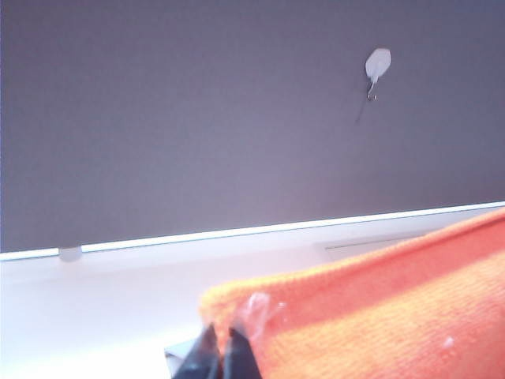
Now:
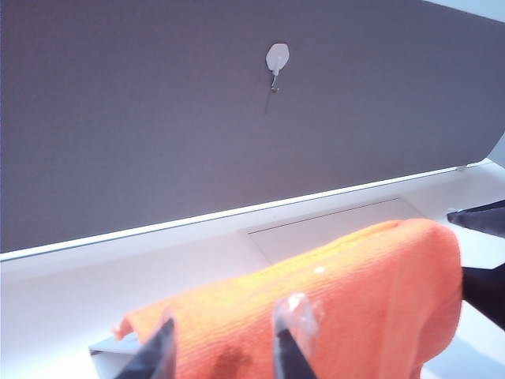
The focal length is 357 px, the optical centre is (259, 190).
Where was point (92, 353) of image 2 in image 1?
[167, 355]
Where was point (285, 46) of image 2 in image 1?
[387, 51]
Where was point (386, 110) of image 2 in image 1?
[493, 126]
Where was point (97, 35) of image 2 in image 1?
[200, 37]
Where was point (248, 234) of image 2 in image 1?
[324, 248]
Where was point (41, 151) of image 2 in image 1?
[137, 150]
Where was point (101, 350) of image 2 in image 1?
[175, 354]
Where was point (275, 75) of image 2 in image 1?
[373, 82]
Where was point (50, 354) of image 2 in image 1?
[127, 351]
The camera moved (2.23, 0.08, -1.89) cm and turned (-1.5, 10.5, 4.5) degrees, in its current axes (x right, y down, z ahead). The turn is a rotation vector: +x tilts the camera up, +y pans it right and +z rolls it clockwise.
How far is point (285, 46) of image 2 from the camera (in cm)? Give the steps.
In image 1: (387, 51)
Lens distortion: small
Without the rotation = (387, 51) rotated by (1.5, -10.5, -4.5) degrees = (307, 40)
Parallax in x = 307 − 285 = 22 px
Pixels from centre = 307 − 259 = 48 px
Depth = (focal length × move right − pixels from centre × move ahead) ÷ parallax = (357 × 2.23 − 48 × (-1.89)) ÷ 22 = (796.11 − (-90.72)) ÷ 22 = 886.83 ÷ 22 = 40.3 cm
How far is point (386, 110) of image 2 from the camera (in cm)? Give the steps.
In image 1: (493, 126)
Lens distortion: small
Without the rotation = (493, 126) rotated by (1.5, -10.5, -4.5) degrees = (404, 108)
Parallax in x = 404 − 386 = 18 px
Pixels from centre = 404 − 259 = 145 px
Depth = (focal length × move right − pixels from centre × move ahead) ÷ parallax = (357 × 2.23 − 145 × (-1.89)) ÷ 18 = (796.11 − (-274.05)) ÷ 18 = 1070.16 ÷ 18 = 59.5 cm
